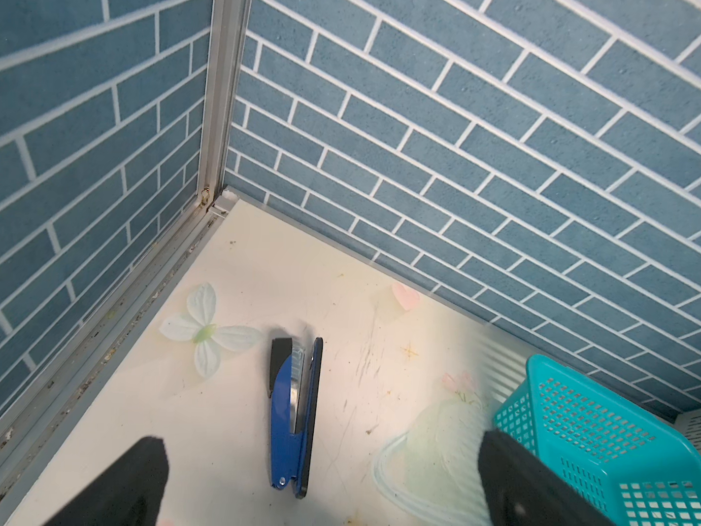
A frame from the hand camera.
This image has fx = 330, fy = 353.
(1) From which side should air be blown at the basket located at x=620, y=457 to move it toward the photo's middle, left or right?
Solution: right
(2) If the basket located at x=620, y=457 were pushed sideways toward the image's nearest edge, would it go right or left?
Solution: right
